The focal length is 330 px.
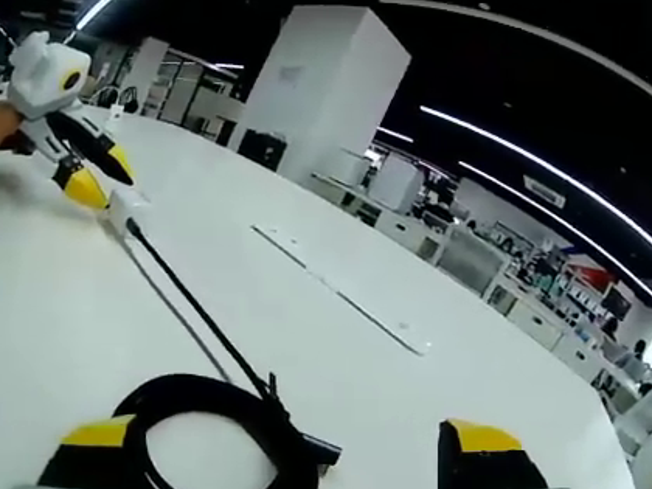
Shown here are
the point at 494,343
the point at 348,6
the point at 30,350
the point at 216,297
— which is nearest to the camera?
the point at 30,350

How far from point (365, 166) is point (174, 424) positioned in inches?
111.38

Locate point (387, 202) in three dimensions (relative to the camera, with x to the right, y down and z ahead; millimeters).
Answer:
(488, -337, 2570)

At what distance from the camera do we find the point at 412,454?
17.6 cm

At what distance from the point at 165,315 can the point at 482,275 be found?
1.982 metres

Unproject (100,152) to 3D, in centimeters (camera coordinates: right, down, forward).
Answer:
(-24.0, -10.8, 28.6)

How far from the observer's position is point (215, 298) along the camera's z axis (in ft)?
0.811

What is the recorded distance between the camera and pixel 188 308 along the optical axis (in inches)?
8.58

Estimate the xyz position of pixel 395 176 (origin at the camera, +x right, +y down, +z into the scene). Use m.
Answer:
(0.553, -0.548, 2.545)

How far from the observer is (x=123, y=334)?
6.25 inches

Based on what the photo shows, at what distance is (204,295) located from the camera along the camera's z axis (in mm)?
243

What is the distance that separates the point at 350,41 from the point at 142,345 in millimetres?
3341

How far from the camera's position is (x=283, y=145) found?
9.552 feet

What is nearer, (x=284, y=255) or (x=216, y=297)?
(x=216, y=297)

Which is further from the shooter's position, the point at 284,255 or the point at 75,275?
the point at 284,255

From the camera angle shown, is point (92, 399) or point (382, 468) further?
point (382, 468)

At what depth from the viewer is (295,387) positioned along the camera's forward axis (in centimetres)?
19.3

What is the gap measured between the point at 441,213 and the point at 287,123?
2.229m

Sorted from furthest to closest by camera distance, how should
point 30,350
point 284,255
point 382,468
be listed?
point 284,255
point 382,468
point 30,350

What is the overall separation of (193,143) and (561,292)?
552.6cm

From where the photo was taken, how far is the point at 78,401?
0.103 m

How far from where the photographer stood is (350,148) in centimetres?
344.6

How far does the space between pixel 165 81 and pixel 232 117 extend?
3119mm
